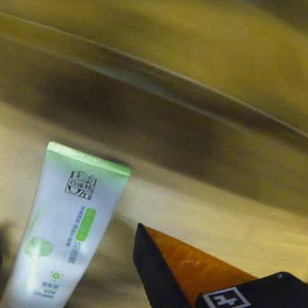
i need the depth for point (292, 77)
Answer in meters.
The depth is 0.090 m.
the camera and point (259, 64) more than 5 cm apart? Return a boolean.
True
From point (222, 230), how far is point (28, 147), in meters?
It comes to 0.145 m.
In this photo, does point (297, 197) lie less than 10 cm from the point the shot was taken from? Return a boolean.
False
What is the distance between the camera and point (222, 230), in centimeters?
Its depth is about 18.4 cm.
